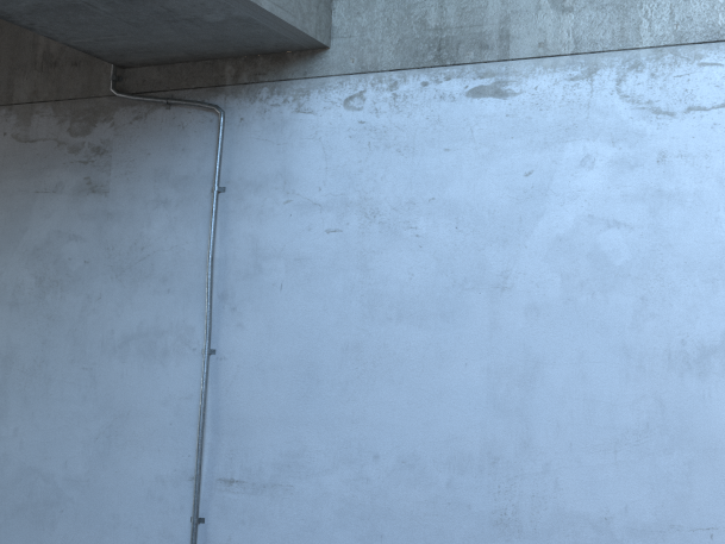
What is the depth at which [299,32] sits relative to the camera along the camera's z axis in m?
4.28

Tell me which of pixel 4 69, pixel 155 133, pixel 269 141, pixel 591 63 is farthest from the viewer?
pixel 4 69

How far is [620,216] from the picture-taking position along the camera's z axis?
380cm

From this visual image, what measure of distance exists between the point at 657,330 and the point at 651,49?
1.04m

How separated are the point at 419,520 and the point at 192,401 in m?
1.16

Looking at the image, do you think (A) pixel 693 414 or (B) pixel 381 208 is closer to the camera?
(A) pixel 693 414

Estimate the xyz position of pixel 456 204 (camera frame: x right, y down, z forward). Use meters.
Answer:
(0.37, -0.27, 4.12)

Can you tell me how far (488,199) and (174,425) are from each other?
1.69m

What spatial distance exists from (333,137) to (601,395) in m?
1.54

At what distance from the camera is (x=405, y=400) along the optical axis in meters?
4.13

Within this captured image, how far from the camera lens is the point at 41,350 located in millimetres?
5020

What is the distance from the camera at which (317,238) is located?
14.4 feet

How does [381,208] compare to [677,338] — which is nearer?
[677,338]

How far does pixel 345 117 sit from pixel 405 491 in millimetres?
1534

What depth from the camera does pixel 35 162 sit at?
5.16 metres

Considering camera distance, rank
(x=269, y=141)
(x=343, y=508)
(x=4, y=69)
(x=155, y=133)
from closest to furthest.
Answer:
(x=343, y=508) → (x=269, y=141) → (x=155, y=133) → (x=4, y=69)

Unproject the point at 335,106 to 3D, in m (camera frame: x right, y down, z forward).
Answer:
(-0.11, -0.69, 4.42)

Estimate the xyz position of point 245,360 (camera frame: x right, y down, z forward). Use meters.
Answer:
(-0.48, 0.37, 4.50)

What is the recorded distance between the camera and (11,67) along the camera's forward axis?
5.30 meters

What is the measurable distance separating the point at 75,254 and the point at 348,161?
1.45 metres

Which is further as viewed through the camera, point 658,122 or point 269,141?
point 269,141

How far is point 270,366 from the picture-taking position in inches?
175

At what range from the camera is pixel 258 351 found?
4.47 meters
